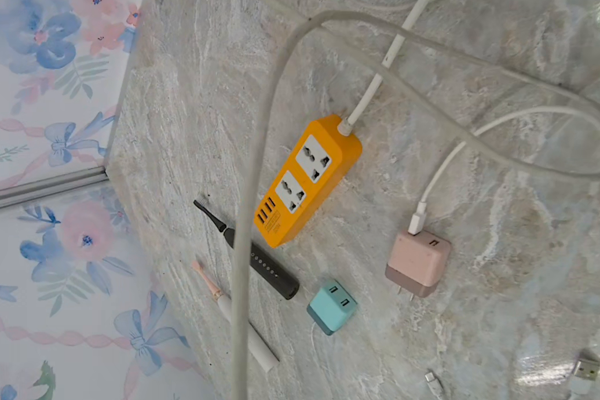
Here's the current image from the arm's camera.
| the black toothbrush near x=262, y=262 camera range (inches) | 20 |
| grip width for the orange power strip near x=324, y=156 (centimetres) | 6 |
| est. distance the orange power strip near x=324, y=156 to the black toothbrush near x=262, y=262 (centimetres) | 19 |
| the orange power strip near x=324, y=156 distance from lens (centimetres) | 37 |
